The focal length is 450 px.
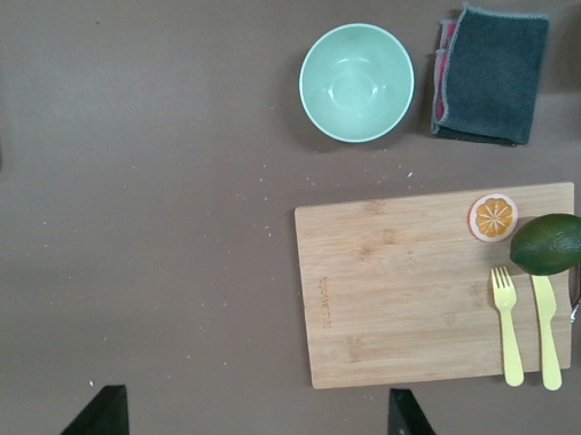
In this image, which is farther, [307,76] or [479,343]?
[479,343]

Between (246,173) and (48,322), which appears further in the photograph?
(48,322)

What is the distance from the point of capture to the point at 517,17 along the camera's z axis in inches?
19.31

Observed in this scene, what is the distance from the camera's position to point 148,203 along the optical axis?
0.554 metres

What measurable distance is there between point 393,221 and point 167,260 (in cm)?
28.6

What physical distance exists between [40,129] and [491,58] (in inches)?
21.10

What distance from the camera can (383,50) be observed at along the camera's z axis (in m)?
0.479

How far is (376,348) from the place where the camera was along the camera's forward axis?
554 millimetres

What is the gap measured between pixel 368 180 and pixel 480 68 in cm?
17.4

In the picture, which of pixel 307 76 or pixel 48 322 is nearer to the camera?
pixel 307 76

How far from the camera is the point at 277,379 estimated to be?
0.582 m

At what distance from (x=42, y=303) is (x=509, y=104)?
62.7 centimetres

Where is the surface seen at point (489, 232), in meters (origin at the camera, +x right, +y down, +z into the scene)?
(0.236, 0.019, 0.522)

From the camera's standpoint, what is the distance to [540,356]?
545 mm

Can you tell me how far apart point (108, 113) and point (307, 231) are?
28.0 cm

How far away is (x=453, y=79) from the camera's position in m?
0.495

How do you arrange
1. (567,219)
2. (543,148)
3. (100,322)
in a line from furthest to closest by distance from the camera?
1. (100,322)
2. (543,148)
3. (567,219)

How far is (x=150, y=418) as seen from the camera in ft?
1.966

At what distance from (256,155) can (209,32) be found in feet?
0.493

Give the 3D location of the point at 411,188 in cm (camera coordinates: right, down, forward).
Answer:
(14.6, -3.5, 53.7)

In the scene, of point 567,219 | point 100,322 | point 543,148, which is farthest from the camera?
point 100,322

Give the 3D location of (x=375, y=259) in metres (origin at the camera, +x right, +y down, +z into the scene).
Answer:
(0.103, 0.051, 0.537)

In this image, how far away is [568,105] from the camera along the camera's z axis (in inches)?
20.31
